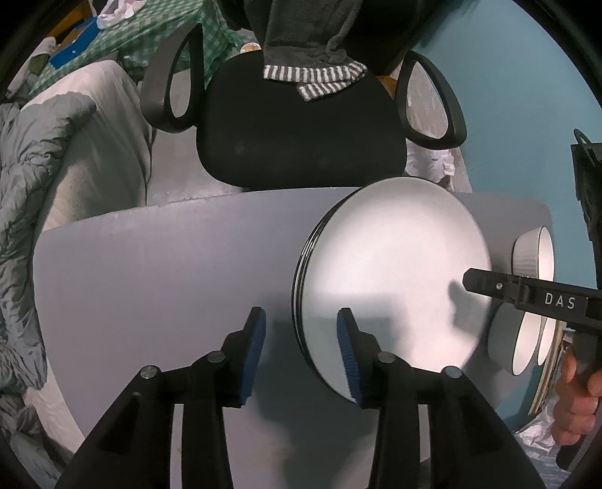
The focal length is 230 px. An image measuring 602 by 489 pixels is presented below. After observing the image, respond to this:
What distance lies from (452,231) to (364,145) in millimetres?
360

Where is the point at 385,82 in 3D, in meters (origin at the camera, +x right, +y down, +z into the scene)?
(0.293, -0.591, 0.600)

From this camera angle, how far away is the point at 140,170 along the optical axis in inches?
27.39

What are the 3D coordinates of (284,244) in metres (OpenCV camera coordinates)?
(-0.012, -0.007, 0.175)

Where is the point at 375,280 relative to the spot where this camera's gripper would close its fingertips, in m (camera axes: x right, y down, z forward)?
(0.050, -0.018, 0.017)

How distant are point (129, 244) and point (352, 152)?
426mm

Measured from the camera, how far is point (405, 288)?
15.4 cm

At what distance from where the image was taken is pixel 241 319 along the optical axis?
165mm

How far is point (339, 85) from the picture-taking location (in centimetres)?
42.7

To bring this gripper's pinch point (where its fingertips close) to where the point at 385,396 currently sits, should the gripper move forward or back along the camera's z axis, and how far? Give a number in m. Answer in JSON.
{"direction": "back", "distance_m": 0.074}

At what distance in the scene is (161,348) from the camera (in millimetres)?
150

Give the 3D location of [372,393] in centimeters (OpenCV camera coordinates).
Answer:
(2.3, 4.4, 6.1)

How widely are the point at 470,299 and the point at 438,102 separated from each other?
2.683ft

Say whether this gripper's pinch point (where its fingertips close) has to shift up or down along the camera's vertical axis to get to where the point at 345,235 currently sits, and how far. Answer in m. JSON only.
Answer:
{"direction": "up", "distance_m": 0.046}

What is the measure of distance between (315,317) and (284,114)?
0.425 metres

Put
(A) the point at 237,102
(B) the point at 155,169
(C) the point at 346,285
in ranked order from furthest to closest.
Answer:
(B) the point at 155,169
(A) the point at 237,102
(C) the point at 346,285

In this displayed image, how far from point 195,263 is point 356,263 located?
4.54 inches

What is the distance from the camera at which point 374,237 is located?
0.472 ft

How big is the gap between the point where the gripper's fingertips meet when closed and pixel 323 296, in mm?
17

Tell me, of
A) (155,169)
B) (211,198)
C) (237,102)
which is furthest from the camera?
(155,169)

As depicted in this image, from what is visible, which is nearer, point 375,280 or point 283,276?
point 375,280

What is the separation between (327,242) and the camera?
0.130 meters

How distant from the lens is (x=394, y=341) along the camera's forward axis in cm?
14.8

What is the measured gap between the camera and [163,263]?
0.155 m

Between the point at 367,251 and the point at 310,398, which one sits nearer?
the point at 367,251

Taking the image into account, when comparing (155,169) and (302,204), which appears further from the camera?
(155,169)

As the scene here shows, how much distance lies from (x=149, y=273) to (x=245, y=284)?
0.079 m
